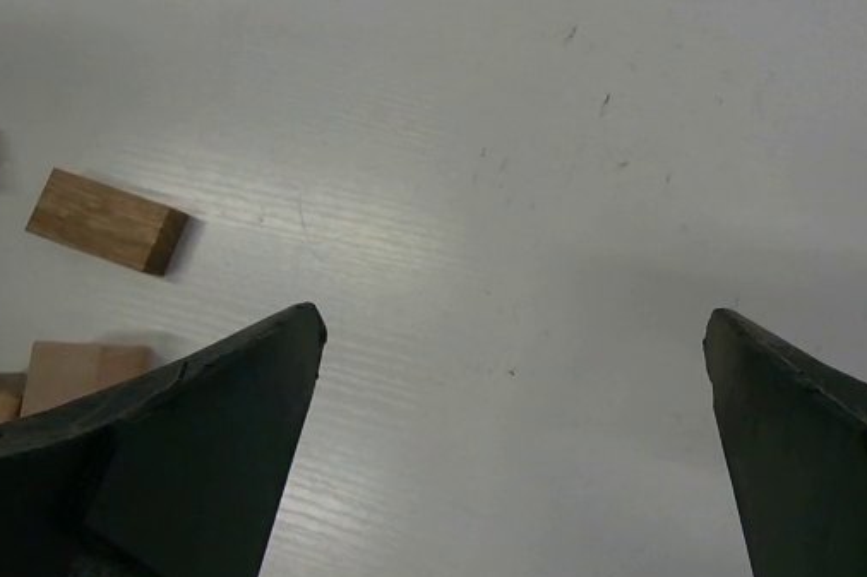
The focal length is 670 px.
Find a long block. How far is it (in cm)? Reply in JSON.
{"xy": [108, 220], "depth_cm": 28.3}
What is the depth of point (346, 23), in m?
0.310
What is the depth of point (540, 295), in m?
0.282
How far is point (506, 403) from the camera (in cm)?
27.5
